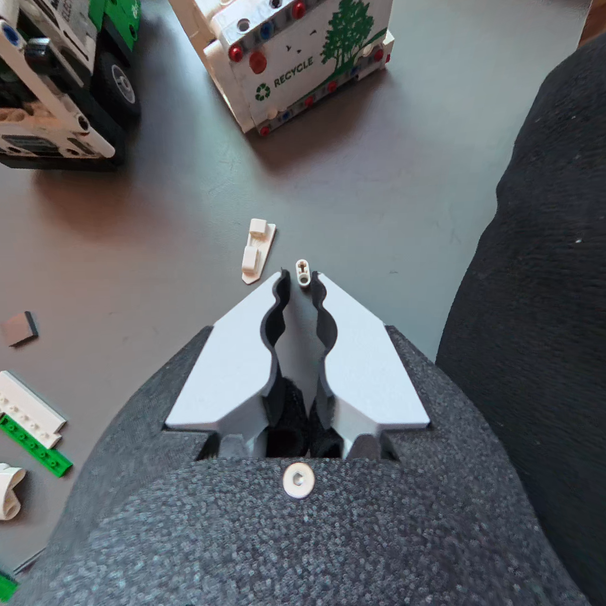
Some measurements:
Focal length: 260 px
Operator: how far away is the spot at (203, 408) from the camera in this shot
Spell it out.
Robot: Seven centimetres.
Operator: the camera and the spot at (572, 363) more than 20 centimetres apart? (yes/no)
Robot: No.
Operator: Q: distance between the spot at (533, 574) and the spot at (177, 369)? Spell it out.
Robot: Nine centimetres.
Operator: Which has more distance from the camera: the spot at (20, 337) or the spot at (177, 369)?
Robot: The spot at (20, 337).
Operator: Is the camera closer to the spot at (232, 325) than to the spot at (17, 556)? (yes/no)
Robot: Yes.
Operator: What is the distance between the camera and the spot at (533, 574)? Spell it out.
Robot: Four centimetres.
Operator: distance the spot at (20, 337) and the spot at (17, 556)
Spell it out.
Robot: Twelve centimetres.
